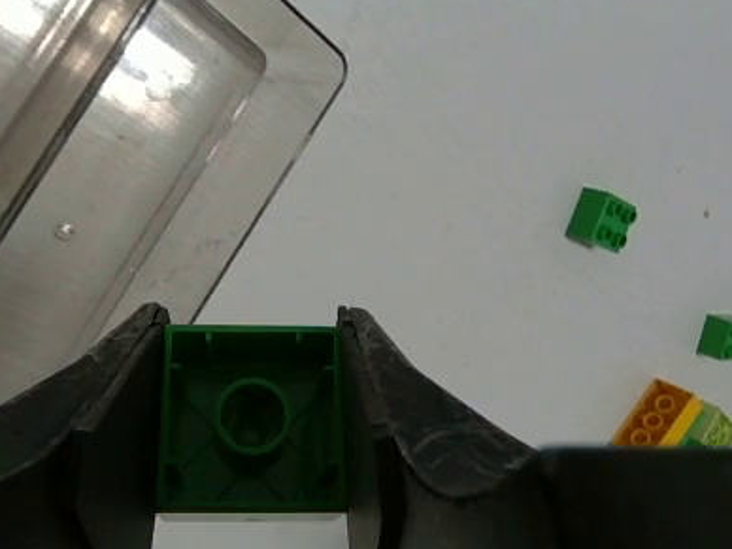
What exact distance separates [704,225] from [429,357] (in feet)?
0.863

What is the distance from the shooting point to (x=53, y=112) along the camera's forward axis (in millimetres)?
274

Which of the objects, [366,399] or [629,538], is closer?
[629,538]

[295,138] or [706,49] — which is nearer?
[295,138]

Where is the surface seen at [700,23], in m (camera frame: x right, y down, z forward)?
(0.217, -0.164, 0.500)

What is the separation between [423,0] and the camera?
1.194ft

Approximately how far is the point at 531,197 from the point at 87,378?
14.97 inches

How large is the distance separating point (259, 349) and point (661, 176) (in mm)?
450

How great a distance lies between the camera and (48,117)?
0.273 m

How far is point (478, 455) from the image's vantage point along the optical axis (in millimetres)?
78

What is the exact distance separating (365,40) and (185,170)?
0.356 feet

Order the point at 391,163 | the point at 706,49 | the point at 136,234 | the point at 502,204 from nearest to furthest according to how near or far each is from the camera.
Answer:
1. the point at 136,234
2. the point at 391,163
3. the point at 502,204
4. the point at 706,49

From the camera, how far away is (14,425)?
0.270ft

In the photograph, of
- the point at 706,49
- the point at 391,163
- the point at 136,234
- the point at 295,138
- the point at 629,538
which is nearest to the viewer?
the point at 629,538

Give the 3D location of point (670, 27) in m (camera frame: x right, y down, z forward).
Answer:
(0.191, -0.157, 0.482)

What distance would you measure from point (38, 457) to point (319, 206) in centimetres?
29.6

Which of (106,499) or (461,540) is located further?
(106,499)

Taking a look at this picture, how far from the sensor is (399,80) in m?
0.368

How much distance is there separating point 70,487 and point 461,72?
0.351m

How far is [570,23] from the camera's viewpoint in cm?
42.9

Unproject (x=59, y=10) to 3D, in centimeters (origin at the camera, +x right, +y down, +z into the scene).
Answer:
(-11.6, -10.0, 26.5)

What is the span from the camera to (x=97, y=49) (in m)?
0.277

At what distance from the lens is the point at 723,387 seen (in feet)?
2.153
